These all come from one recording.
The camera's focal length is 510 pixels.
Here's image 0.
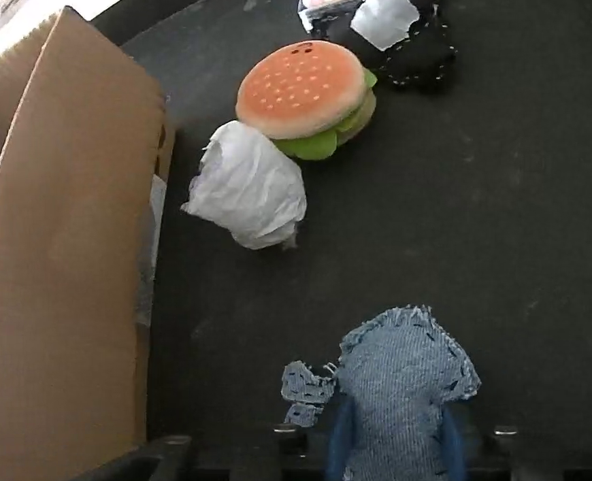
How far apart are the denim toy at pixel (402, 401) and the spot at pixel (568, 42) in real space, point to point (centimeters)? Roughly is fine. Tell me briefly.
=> About 16 centimetres.
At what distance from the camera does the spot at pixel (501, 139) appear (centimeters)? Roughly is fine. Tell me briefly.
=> About 17 centimetres from the camera.
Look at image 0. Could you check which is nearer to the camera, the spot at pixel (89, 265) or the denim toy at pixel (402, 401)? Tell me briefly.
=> the denim toy at pixel (402, 401)
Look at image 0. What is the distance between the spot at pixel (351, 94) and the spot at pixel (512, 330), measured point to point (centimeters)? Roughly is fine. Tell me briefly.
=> Around 10 centimetres.
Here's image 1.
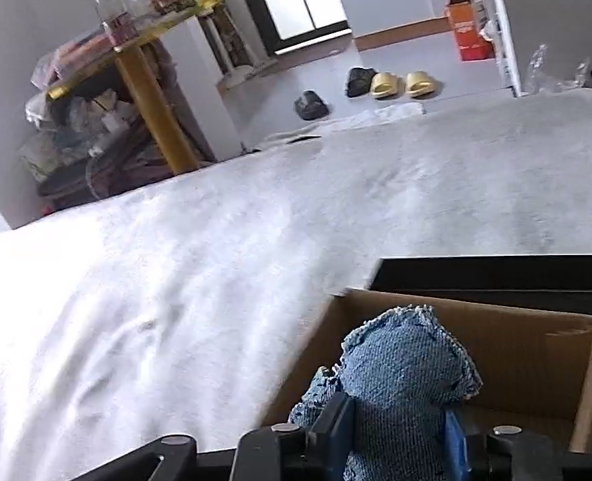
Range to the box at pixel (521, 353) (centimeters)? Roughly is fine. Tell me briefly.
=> Somewhere near 23 centimetres.
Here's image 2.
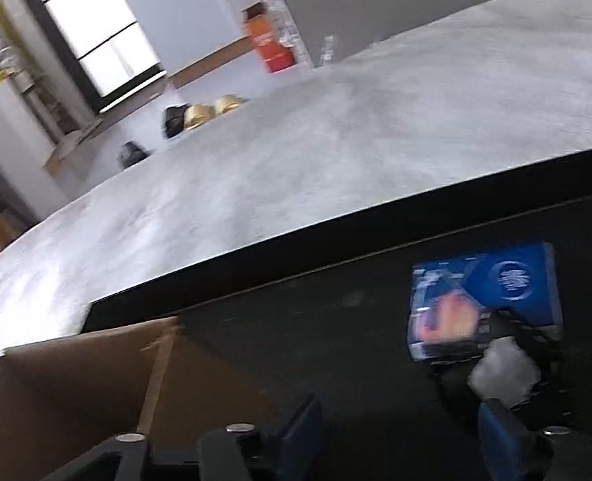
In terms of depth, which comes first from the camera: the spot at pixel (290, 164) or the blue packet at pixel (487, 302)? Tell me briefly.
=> It looks like the blue packet at pixel (487, 302) is nearer.
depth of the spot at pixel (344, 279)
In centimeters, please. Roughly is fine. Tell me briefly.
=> Depth: 30 centimetres.
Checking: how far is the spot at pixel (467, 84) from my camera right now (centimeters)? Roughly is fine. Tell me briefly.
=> Somewhere near 44 centimetres.
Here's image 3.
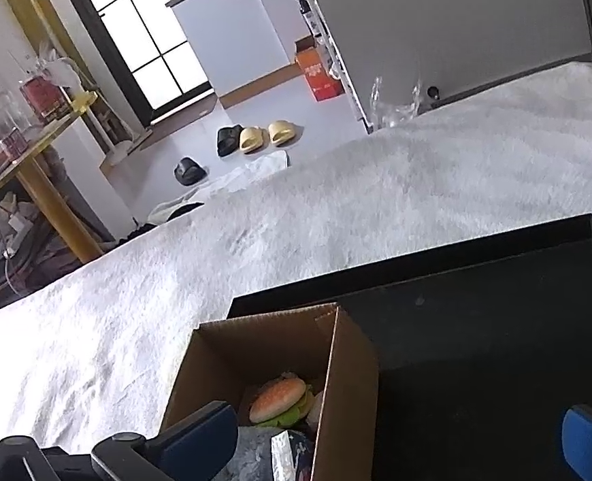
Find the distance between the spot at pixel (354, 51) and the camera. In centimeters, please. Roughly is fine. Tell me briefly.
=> 160 centimetres.
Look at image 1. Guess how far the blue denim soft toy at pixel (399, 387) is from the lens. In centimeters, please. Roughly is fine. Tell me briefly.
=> 12 centimetres, roughly.
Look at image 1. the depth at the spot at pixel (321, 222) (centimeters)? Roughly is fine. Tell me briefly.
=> The camera is 56 centimetres from the spot at pixel (321, 222).
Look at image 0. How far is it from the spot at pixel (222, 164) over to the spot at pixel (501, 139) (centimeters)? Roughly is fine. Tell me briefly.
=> The distance is about 10 centimetres.
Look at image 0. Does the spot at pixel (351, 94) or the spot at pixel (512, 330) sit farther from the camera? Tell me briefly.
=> The spot at pixel (351, 94) is further away.
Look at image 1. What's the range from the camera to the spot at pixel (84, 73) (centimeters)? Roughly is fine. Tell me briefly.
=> Somewhere near 98 centimetres.
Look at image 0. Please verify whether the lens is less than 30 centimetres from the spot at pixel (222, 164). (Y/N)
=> Y
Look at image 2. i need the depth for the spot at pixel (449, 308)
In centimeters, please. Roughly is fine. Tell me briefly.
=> Around 23 centimetres.
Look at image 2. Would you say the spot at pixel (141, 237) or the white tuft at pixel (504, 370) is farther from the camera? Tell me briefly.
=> The spot at pixel (141, 237), I'd say.
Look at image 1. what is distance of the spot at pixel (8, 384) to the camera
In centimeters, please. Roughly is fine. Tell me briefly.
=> It's about 59 centimetres away.
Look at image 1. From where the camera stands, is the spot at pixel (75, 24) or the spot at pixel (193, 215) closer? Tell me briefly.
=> The spot at pixel (193, 215), by the look of it.
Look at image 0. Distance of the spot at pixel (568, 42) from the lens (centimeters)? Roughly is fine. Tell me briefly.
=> Somewhere near 18 centimetres.
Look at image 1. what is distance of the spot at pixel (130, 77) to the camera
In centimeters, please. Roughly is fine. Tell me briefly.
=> About 117 centimetres from the camera.
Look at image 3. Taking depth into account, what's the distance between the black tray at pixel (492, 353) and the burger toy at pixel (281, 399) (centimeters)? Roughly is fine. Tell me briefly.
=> 18 centimetres or so.
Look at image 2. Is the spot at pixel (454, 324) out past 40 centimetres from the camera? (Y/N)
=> N
